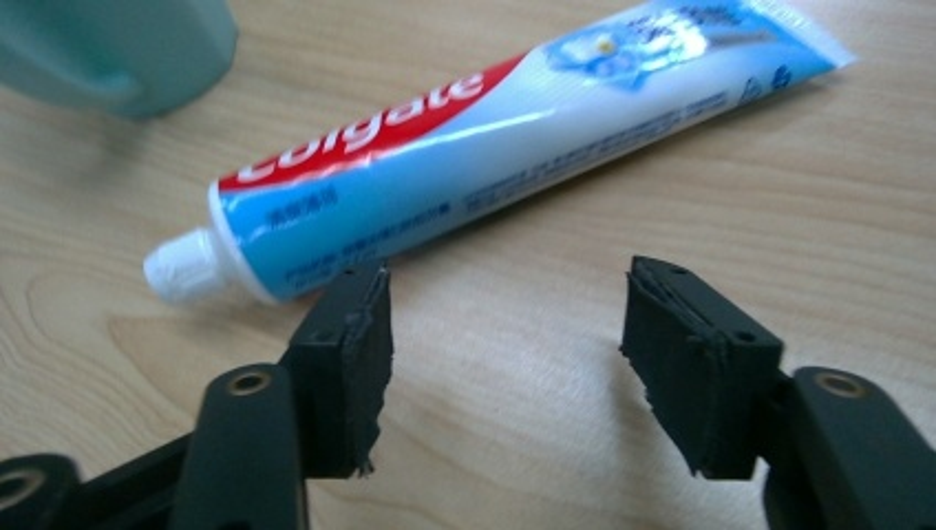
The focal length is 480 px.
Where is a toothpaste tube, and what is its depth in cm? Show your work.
Position in the image: (385, 182)
Edges: (462, 80), (513, 200)
Apparent span = √((513 − 462)² + (200 − 80)²) = 130 px
True span ≈ 3.6 cm
Distance = focal length × true span ÷ apparent span = 480 × 3.6 ÷ 130 = 13.3 cm
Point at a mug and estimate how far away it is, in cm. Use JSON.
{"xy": [124, 58], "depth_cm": 17.5}
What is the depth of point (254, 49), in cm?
21.2
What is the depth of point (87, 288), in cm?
16.1
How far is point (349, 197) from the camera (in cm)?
12.1
